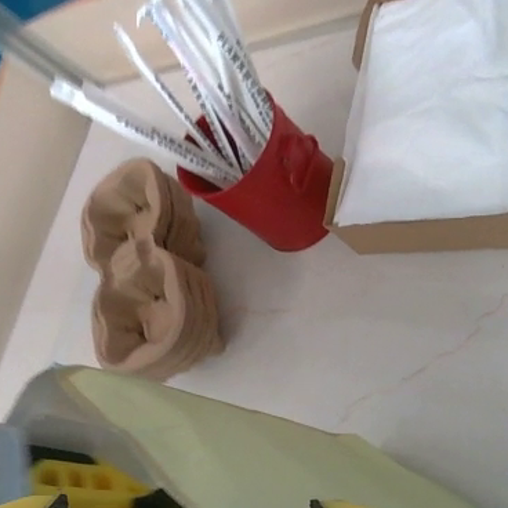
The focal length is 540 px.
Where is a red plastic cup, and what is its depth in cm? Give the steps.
Location: (280, 198)
Edge pixels: (231, 216), (321, 153)
Span in pixels = √((321 − 231)² + (216 − 153)²) = 110 px
Real span ≈ 8.5 cm
Distance from the camera = focal length × real span ÷ span in pixels = 540 × 8.5 ÷ 110 = 41.7 cm
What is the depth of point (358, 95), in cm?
43.1
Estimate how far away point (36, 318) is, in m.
0.771
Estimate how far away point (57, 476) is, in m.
0.234
